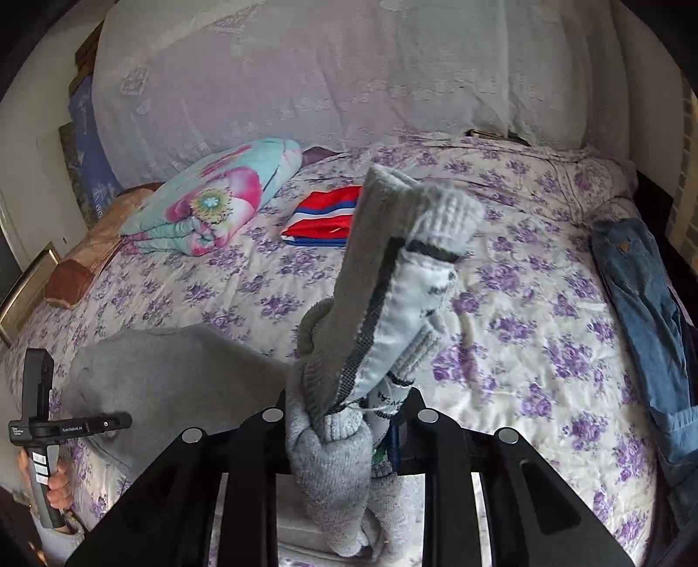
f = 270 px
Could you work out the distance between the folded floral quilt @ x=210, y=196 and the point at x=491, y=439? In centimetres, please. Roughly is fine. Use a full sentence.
Between the folded floral quilt @ x=210, y=196 and the point at x=491, y=439, the distance is 57 centimetres.
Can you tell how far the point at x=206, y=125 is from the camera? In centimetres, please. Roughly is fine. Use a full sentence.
From where the picture was taken, the point at x=206, y=125 is about 66 centimetres away.
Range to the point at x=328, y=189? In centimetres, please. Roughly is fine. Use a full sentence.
The distance from the camera to the point at x=328, y=189 is 61 centimetres.
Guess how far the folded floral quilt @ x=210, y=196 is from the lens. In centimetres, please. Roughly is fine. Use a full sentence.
In camera coordinates, the folded floral quilt @ x=210, y=196 has a depth of 46 centimetres.
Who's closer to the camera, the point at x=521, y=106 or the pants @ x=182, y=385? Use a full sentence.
Of the point at x=521, y=106 and the pants @ x=182, y=385, the one in front from the camera's view is the pants @ x=182, y=385.
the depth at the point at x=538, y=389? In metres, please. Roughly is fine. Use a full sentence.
Looking through the camera, the point at x=538, y=389 is about 0.23 metres away.
